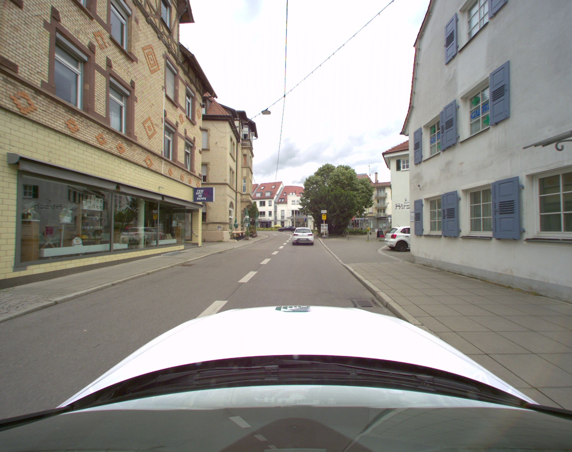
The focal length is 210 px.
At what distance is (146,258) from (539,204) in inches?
501

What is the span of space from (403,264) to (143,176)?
1124cm

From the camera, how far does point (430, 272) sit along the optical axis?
653 centimetres

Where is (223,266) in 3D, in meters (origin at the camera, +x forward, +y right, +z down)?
(8.20, -2.53, 1.57)

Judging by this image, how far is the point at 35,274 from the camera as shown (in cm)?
538

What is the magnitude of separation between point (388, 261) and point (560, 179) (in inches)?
215

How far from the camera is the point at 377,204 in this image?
178 ft

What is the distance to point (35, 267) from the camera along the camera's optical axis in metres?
5.40

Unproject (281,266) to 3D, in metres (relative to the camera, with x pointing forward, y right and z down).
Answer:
(8.39, -0.35, 1.61)

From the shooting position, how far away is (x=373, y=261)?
29.5ft

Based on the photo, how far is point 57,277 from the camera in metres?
5.84

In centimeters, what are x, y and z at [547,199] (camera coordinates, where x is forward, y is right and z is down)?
(458, 551, -54)

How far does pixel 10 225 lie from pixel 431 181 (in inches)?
463

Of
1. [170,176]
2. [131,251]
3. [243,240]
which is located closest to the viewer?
[131,251]

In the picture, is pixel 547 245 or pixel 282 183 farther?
pixel 282 183

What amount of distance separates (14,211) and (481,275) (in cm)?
1152

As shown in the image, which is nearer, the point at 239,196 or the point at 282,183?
the point at 239,196

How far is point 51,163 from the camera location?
5.50 metres

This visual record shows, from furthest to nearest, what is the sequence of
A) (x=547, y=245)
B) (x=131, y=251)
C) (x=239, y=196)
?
(x=239, y=196), (x=131, y=251), (x=547, y=245)

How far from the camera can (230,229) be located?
876 inches

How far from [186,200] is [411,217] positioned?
37.8ft

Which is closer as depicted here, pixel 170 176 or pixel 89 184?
pixel 89 184

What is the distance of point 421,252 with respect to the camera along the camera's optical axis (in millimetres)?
8079
